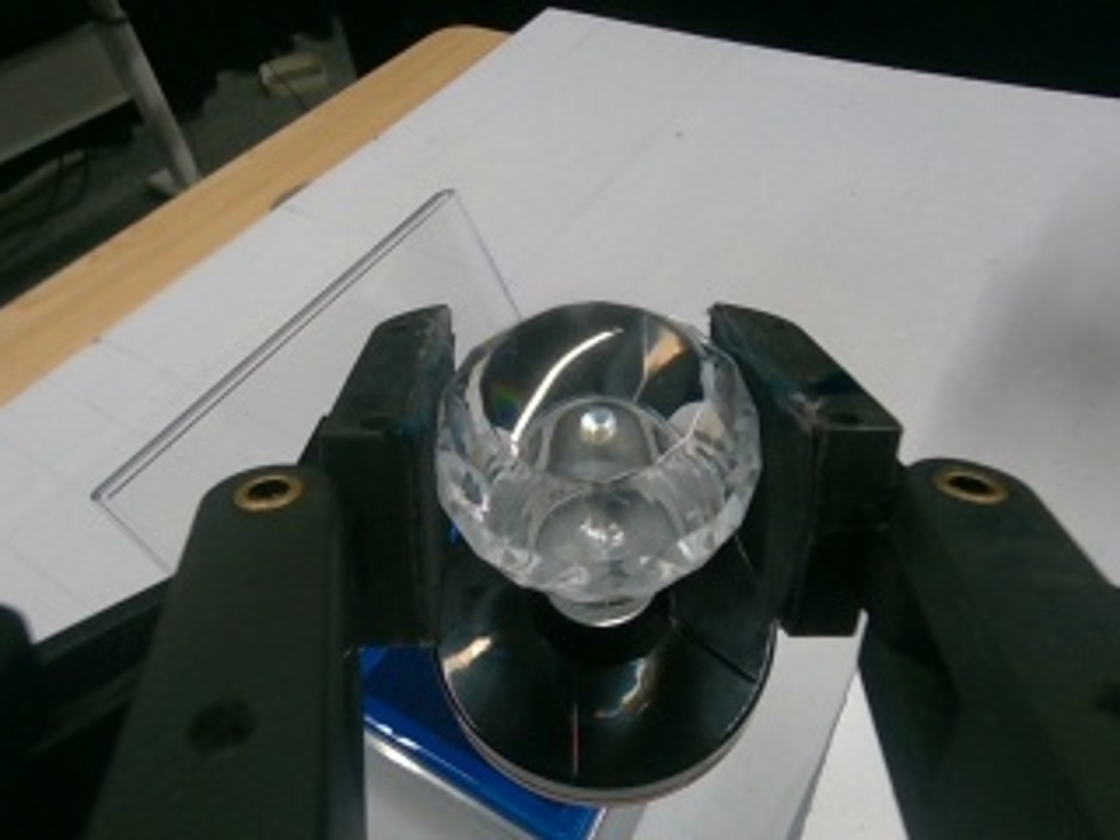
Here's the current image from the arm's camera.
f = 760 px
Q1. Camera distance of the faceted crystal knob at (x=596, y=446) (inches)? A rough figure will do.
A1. I'd estimate 3in.

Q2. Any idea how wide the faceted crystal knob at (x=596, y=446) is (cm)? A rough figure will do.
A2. Something like 4cm.

